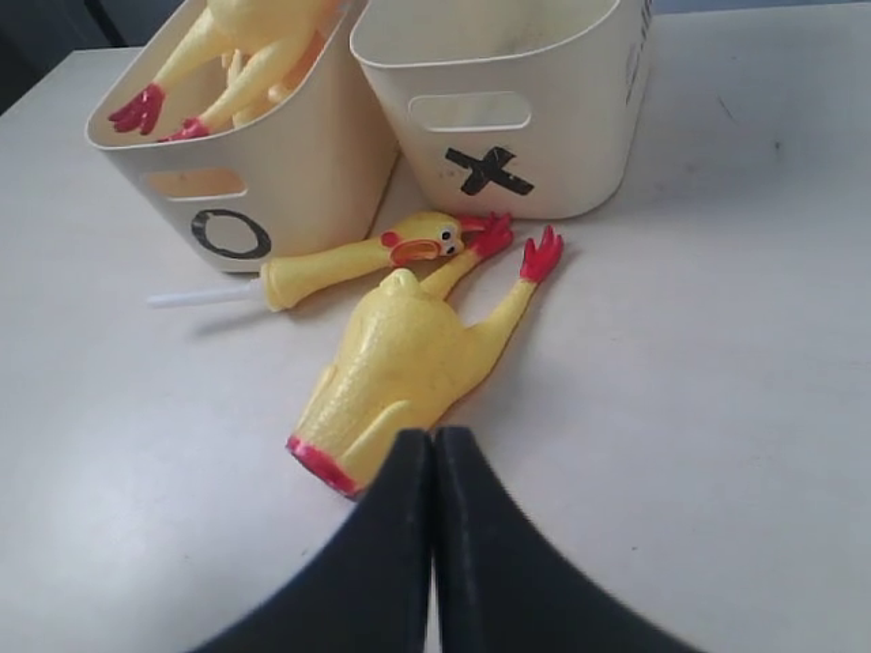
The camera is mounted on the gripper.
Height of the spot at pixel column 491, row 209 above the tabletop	0.7 inches
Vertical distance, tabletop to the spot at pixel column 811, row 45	0.0 inches
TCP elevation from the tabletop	9.4 inches
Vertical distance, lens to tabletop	13.6 inches
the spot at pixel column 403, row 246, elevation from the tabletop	1.3 inches
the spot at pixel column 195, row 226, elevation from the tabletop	2.6 inches
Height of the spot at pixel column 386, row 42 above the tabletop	4.7 inches
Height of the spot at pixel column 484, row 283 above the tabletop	0.0 inches
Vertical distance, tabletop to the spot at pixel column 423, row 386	1.8 inches
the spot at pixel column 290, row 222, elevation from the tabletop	2.3 inches
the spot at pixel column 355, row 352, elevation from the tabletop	2.6 inches
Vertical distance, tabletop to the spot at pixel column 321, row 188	2.8 inches
